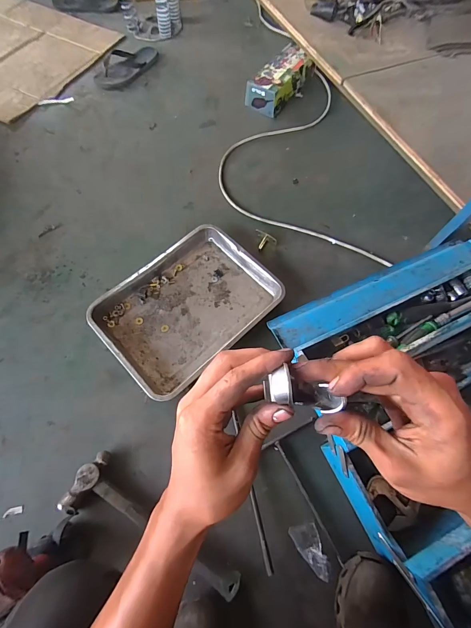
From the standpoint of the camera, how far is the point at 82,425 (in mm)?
642

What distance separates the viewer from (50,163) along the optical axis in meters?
0.90

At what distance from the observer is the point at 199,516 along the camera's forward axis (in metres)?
0.22

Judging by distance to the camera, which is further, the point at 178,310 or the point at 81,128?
the point at 81,128

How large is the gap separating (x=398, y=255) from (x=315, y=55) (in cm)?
63.0

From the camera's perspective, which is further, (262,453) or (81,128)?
(81,128)

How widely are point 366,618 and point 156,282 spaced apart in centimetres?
73.5

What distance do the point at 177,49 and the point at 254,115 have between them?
39.1cm

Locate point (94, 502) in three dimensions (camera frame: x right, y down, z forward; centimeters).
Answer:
(-25.9, 34.5, 57.7)

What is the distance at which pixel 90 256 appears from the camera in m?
0.79

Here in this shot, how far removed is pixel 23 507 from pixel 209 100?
119.6 cm

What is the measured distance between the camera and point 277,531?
583 mm

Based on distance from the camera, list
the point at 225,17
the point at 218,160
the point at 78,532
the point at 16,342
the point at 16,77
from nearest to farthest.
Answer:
the point at 78,532, the point at 16,342, the point at 218,160, the point at 16,77, the point at 225,17

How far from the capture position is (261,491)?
60.8 centimetres

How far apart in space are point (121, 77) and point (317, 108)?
2.139 ft

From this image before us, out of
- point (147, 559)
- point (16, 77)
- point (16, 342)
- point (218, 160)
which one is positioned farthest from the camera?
point (16, 77)

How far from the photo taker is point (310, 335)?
1.990ft

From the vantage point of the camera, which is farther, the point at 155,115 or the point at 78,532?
the point at 155,115

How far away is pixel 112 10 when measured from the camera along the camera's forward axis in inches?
47.21

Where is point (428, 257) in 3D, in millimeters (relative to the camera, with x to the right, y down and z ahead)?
(426, -125, 694)

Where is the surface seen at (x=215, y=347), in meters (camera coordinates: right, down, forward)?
(-0.046, 0.076, 0.712)

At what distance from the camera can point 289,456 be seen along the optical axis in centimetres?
62.7

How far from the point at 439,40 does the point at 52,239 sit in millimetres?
1221
